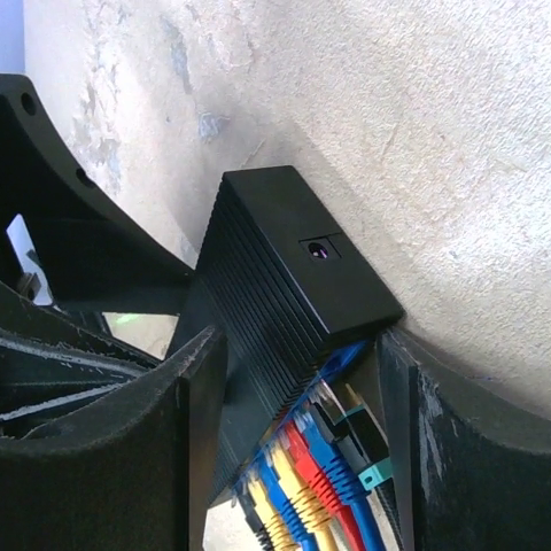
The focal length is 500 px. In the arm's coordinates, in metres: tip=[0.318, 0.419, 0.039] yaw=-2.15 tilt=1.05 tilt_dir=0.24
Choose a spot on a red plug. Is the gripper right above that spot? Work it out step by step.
Red plug: pixel (310, 471)
Spot straight below the gripper: (301, 370)
Error right in the image ≈ -0.008 m
Error up in the image ≈ -0.040 m
Image right, in the arm's axes = (cos(yaw), sin(yaw)) = (cos(-2.15), sin(-2.15)) = (-0.547, -0.837)
Image up, in the arm's axes = (-sin(yaw), cos(yaw)) = (0.837, -0.547)
Move = error right × image right + error up × image up = -0.008 × (-0.547, -0.837) + (-0.040) × (0.837, -0.547) = (-0.029, 0.029) m
New position = tip + move = (0.318, 0.419) + (-0.029, 0.029) = (0.289, 0.448) m
Length of the move = √((-0.029)² + 0.029²) = 0.041 m
Lined up (within 0.02 m)? 0.041 ≥ 0.02, so no
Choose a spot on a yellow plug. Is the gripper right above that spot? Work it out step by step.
Yellow plug: pixel (310, 510)
Spot straight below the gripper: (301, 370)
Error right in the image ≈ -0.009 m
Error up in the image ≈ -0.055 m
Image right, in the arm's axes = (cos(yaw), sin(yaw)) = (cos(-2.15), sin(-2.15)) = (-0.547, -0.837)
Image up, in the arm's axes = (-sin(yaw), cos(yaw)) = (0.837, -0.547)
Move = error right × image right + error up × image up = -0.009 × (-0.547, -0.837) + (-0.055) × (0.837, -0.547) = (-0.041, 0.038) m
New position = tip + move = (0.318, 0.419) + (-0.041, 0.038) = (0.277, 0.457) m
Length of the move = √((-0.041)² + 0.038²) = 0.056 m
Lined up (within 0.02 m)? 0.056 ≥ 0.02, so no
